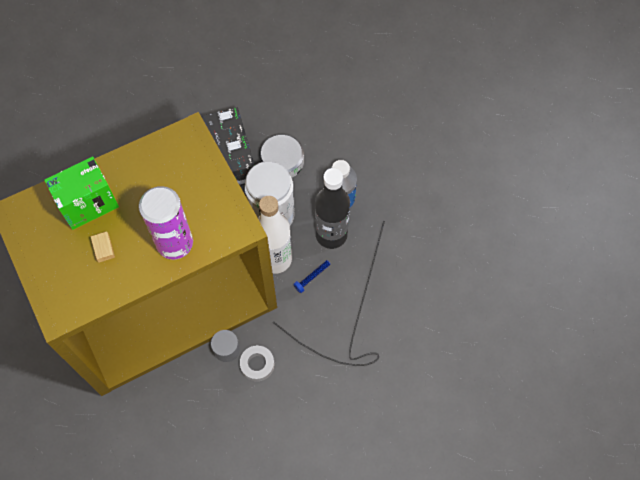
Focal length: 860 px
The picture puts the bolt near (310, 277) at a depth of 1.54m.
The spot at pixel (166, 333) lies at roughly 1.50m from the camera.
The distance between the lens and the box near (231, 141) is 1.60m.
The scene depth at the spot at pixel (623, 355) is 1.50m.
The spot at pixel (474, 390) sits 1.48m from the camera.
